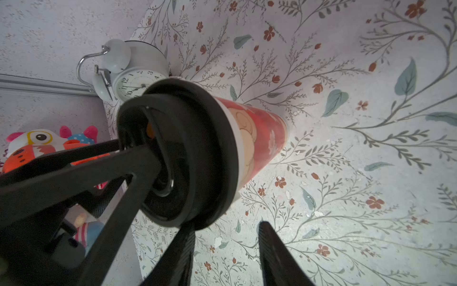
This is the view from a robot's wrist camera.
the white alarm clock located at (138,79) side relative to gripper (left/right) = left
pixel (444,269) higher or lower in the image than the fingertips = lower
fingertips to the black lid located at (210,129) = 5.8 centimeters
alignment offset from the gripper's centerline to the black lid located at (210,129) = left 0.9 centimeters; up 5.6 centimeters
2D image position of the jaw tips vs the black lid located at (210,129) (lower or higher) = lower
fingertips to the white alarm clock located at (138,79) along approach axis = 24.4 centimeters
